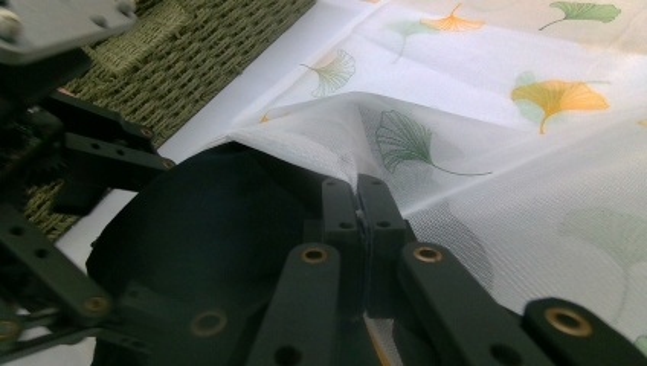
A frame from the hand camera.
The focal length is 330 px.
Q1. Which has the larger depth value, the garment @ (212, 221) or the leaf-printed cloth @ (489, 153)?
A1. the leaf-printed cloth

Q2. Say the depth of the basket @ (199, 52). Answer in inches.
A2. 12.0in

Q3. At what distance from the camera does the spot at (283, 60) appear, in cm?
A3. 33.8cm

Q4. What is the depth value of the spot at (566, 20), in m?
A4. 0.270m

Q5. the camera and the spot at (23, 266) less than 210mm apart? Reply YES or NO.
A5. YES

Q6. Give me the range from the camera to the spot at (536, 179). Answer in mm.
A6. 200mm

